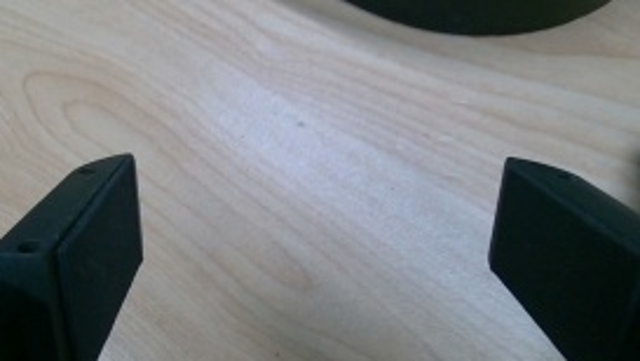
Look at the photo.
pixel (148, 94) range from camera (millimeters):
169
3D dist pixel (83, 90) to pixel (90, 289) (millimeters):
119
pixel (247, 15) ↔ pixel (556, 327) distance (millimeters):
145
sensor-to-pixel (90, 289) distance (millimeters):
71
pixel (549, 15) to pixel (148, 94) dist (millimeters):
138
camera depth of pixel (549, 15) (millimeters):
176
